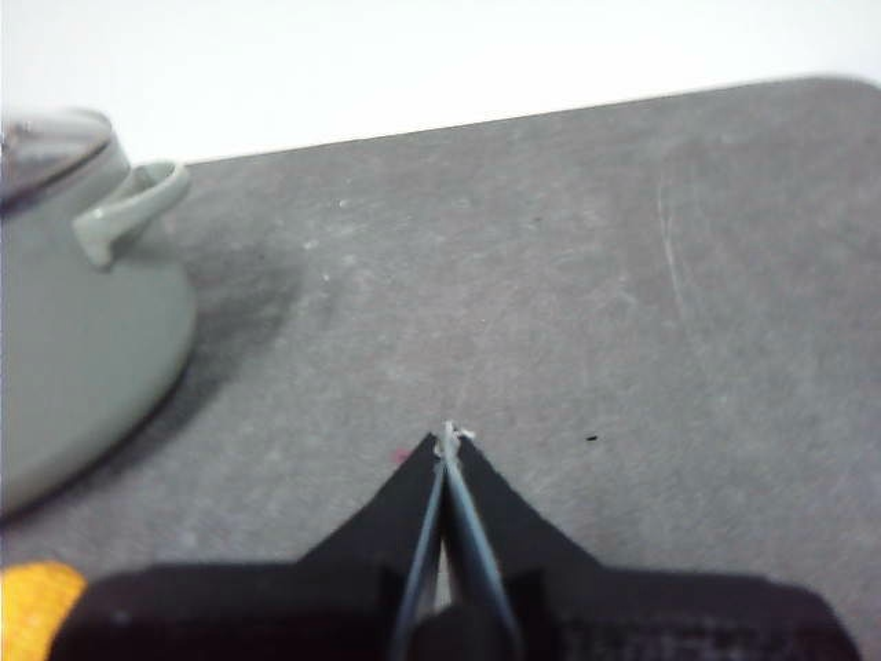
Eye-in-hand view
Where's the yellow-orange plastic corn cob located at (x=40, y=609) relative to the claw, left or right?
left

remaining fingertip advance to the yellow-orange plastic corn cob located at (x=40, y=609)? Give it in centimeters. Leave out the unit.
4.3

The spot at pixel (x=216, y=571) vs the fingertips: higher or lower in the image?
lower

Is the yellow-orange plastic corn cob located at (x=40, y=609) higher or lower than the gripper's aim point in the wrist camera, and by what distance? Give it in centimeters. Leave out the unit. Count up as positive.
-7.8

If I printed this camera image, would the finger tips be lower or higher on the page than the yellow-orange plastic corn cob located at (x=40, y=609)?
higher

